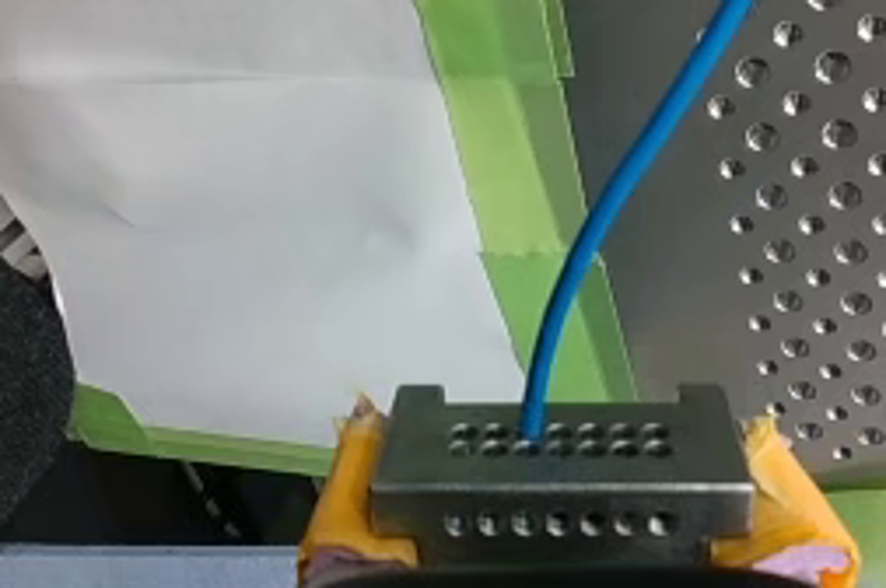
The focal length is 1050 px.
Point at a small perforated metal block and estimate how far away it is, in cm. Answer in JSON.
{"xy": [611, 495], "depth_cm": 11.4}
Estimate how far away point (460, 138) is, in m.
0.324
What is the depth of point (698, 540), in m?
0.116
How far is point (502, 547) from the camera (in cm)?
11.8
